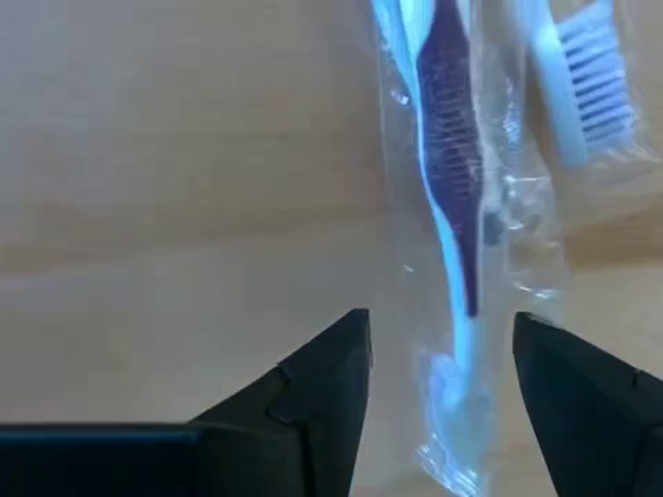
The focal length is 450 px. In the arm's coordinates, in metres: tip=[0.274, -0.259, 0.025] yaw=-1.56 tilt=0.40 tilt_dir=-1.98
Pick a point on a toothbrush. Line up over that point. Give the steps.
Toothbrush: at (578, 49)
Going straight down, the gripper lands at: (422, 303)
Error right in the image ≈ 0.036 m
Error up in the image ≈ 0.062 m
Image right, in the arm's axes = (cos(yaw), sin(yaw)) = (cos(-1.56), sin(-1.56)) = (0.011, -1.000)
Image up, in the arm's axes = (-sin(yaw), cos(yaw)) = (1.000, 0.011)
Move = error right × image right + error up × image up = 0.036 × (0.011, -1.000) + 0.062 × (1.000, 0.011) = (0.062, -0.035) m
New position = tip + move = (0.274, -0.259) + (0.062, -0.035) = (0.336, -0.294) m
Distance to move = √(0.062² + (-0.035)²) = 0.071 m
Lined up to begin with (within 0.02 m)? 0.071 ≥ 0.02, so no
